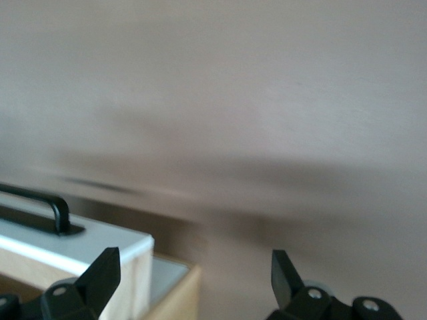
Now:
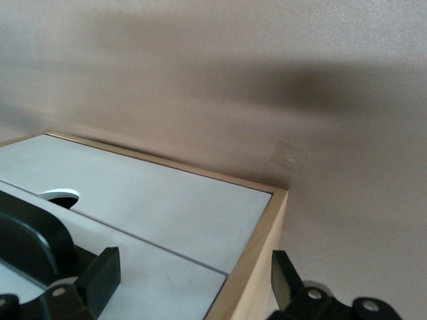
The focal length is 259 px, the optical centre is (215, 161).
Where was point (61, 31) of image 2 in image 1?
[68, 162]
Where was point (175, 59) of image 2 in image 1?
[137, 185]
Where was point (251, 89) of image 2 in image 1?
[178, 205]
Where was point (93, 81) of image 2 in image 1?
[83, 193]
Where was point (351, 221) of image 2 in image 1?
[239, 286]
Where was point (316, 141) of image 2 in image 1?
[214, 236]
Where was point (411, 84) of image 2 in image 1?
[252, 207]
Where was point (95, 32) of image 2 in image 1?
[90, 166]
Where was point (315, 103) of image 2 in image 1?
[211, 214]
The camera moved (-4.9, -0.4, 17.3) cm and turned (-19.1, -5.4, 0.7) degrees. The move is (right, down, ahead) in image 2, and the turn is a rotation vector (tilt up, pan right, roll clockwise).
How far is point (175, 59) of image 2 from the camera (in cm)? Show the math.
Same point in image 1: (137, 185)
Lens distortion: small
Corrected for the turn = (137, 185) rotated by (19.1, 5.4, -0.7) degrees = (161, 99)
Parallax in y = 99 - 59 = 40 px
Pixels from centre = 99 - 161 = -62 px
Depth = (focal length * move down - pixels from centre * move ahead) / parallax = (259 * (-0.4) - (-62) * 17.3) / 40 = (-103.6 - (-1072.6)) / 40 = 969 / 40 = 24.2 cm
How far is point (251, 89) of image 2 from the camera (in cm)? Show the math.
Same point in image 1: (178, 205)
Lens distortion: small
Corrected for the turn = (178, 205) rotated by (19.1, 5.4, -0.7) degrees = (203, 118)
Parallax in x = 203 - 251 = -48 px
Pixels from centre = 203 - 215 = -12 px
Depth = (focal length * move right - pixels from centre * move ahead) / parallax = (259 * (-4.9) - (-12) * 17.3) / (-48) = (-1269.1 - (-207.6)) / (-48) = -1061.5 / (-48) = 22.1 cm
